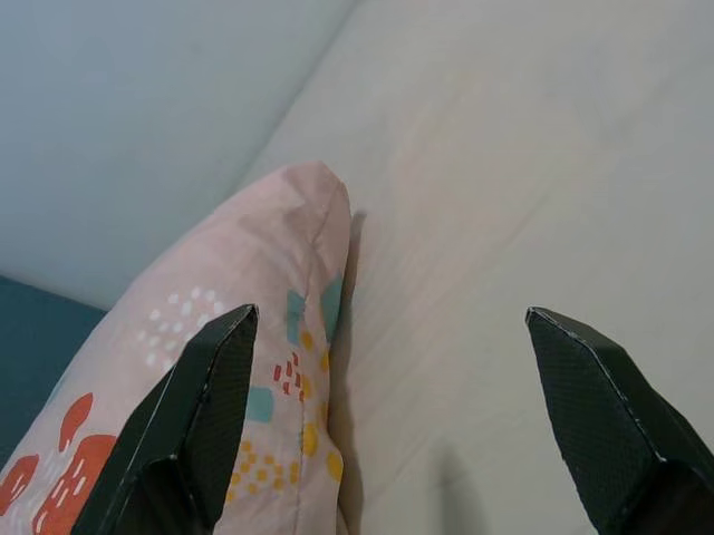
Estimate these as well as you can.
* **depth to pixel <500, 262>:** 246 millimeters.
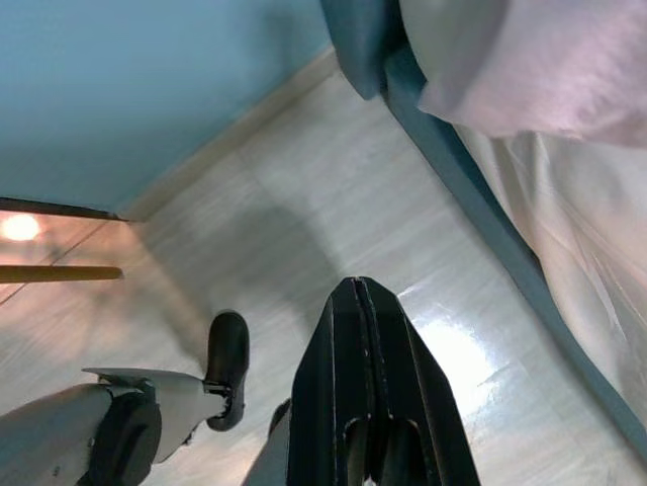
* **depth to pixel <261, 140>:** 667 millimeters.
